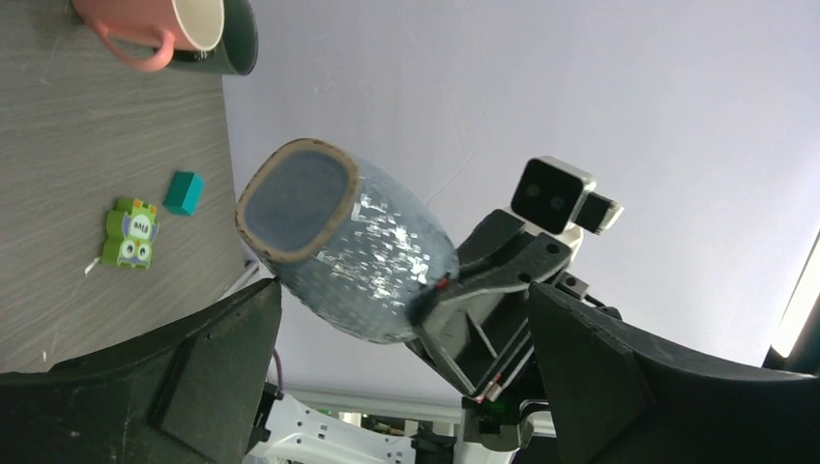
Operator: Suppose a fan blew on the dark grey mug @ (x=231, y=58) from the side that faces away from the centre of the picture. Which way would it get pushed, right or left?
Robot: right
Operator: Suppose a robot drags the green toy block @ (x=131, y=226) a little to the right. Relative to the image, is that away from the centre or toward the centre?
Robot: toward the centre
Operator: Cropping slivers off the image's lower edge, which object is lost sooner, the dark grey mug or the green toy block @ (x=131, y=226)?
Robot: the green toy block
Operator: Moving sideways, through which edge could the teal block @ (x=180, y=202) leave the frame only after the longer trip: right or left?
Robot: right
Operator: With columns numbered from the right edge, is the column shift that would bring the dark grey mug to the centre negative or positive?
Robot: negative
